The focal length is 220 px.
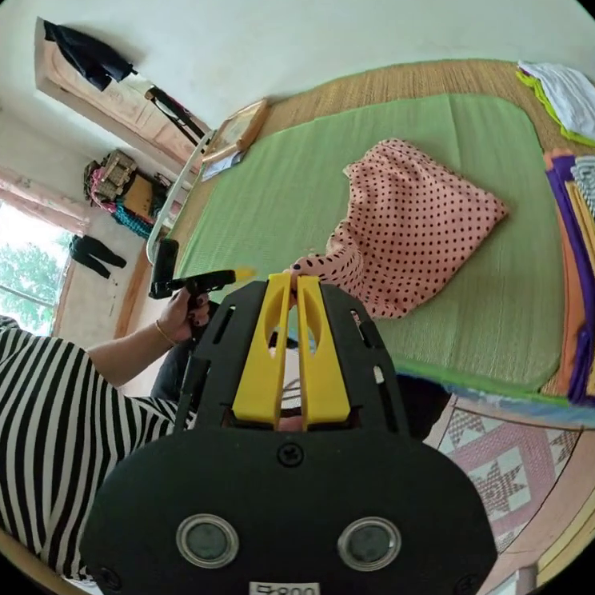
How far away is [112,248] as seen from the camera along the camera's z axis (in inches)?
89.55

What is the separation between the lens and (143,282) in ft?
8.663

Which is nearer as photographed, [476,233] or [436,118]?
[476,233]

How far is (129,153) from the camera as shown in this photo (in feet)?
4.919

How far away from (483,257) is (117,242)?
3405 mm

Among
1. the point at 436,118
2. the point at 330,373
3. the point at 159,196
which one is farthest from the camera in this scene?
the point at 159,196

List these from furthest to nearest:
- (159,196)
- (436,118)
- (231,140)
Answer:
1. (159,196)
2. (231,140)
3. (436,118)

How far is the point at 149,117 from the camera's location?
1.120 m

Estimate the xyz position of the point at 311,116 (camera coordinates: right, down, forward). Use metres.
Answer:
(0.057, -0.628, 0.626)

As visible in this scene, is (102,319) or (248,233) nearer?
(248,233)

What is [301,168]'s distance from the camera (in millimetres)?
574

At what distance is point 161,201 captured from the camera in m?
1.972

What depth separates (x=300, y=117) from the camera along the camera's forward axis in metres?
0.662

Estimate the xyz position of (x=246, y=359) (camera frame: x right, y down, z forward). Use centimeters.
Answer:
(-1.8, 2.2, 7.6)

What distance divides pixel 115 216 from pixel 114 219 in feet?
0.537

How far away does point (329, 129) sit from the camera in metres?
0.552

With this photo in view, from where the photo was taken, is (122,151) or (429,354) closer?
(429,354)

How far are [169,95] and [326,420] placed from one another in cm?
161.6

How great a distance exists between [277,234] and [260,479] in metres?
0.556

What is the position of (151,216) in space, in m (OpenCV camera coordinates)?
(-1.620, -0.882, 2.058)

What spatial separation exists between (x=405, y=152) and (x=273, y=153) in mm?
483

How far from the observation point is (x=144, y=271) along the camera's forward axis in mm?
2650

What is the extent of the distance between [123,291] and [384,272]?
3.346 metres
